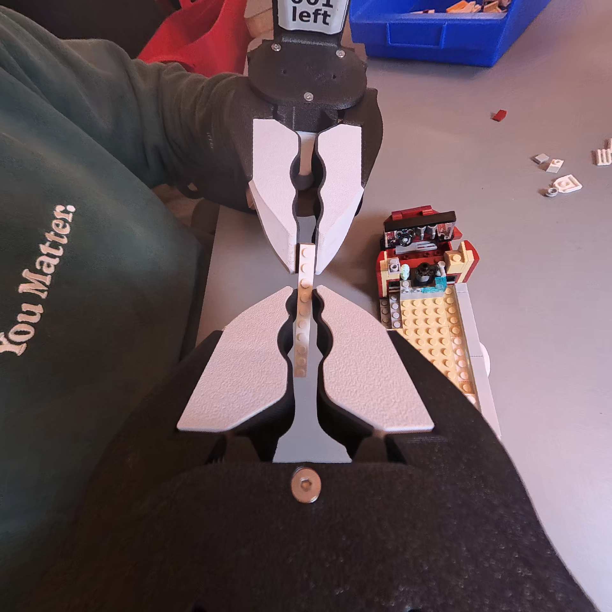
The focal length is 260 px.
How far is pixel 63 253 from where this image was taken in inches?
7.91

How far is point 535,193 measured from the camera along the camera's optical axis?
232 mm

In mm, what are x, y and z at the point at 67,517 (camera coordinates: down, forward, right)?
(150, 182, -169)

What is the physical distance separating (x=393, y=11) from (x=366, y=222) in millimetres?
363

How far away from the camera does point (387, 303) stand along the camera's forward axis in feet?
0.742

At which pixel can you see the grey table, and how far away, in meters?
(546, 331), 0.188 meters

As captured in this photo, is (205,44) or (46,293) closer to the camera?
(46,293)

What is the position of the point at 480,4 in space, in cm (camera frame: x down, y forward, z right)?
(-41.6, 35.4, 24.1)

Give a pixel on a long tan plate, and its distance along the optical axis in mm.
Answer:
(304,314), 140 mm

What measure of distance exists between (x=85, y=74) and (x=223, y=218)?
0.583 feet

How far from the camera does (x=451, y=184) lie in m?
0.261

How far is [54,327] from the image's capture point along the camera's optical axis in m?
0.189

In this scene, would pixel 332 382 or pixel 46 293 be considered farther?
pixel 46 293

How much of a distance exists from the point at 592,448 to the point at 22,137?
1.490ft

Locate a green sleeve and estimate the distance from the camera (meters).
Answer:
[99, 109], 0.266 meters

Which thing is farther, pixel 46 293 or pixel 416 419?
pixel 46 293

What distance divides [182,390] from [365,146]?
0.520 feet

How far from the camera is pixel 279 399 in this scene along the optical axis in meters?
0.070

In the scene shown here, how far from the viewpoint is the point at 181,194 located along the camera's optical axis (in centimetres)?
40.4

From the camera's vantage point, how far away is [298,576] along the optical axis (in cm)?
3.9
